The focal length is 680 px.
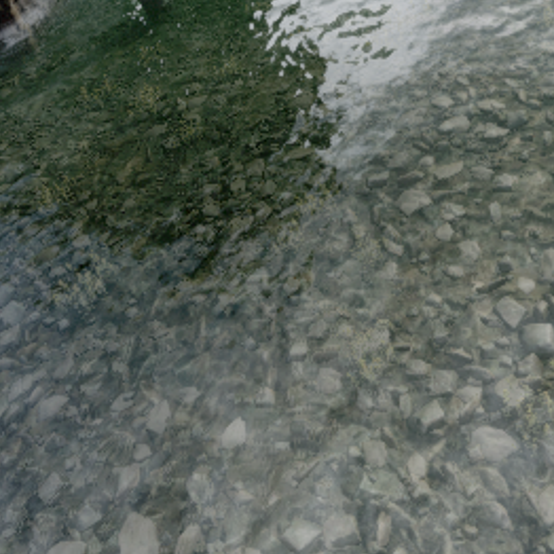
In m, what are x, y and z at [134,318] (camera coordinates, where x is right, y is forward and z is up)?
(-1.02, 5.10, -0.24)

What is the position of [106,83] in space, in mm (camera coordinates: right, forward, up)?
(-2075, 7994, 2374)

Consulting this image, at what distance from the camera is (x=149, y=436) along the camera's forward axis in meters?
4.36

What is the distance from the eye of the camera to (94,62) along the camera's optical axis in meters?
8.83

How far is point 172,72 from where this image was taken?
7.82 meters

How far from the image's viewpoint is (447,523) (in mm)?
3432

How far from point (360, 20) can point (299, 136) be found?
212 centimetres

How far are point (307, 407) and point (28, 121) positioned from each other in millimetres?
5710

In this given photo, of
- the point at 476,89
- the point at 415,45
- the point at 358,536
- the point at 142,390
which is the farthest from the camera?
the point at 415,45

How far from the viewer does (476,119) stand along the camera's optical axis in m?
5.25

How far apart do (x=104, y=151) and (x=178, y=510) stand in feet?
13.5

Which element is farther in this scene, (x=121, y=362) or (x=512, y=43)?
(x=512, y=43)

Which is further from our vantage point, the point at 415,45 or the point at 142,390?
the point at 415,45

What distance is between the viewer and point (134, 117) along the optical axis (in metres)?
7.32

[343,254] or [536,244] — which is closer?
[536,244]

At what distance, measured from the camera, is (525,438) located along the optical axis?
3539 mm

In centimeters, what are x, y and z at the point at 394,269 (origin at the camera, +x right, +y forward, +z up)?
(78, 456, 8)

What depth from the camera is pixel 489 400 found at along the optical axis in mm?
3733

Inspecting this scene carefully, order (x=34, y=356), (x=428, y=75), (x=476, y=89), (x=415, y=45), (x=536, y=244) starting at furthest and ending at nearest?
(x=415, y=45), (x=428, y=75), (x=476, y=89), (x=34, y=356), (x=536, y=244)

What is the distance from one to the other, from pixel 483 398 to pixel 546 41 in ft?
11.5

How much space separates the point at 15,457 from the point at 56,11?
8.70 m

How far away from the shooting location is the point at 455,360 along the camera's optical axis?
156 inches

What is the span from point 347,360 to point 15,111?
20.4 ft
